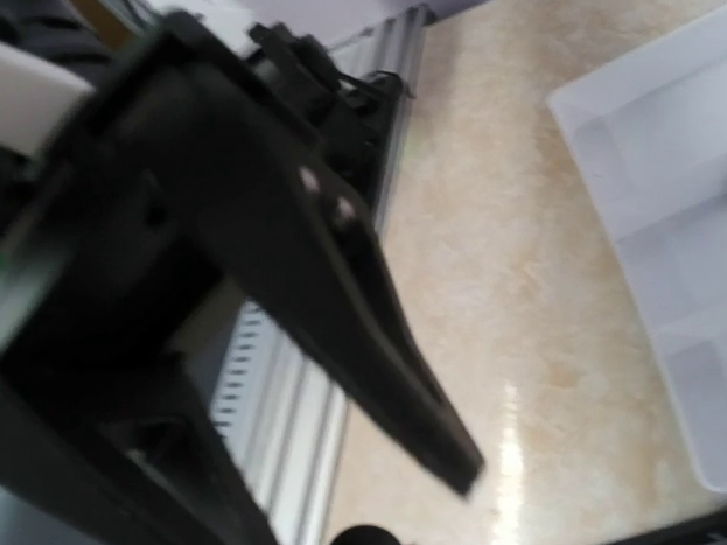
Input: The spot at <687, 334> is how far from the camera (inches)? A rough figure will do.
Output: around 11 in
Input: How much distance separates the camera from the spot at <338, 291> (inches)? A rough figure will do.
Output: around 4 in
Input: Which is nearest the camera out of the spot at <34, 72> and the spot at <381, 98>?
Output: the spot at <34, 72>
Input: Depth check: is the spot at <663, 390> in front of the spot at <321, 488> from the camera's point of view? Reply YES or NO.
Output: YES
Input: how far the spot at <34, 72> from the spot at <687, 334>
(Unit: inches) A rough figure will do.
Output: around 12 in
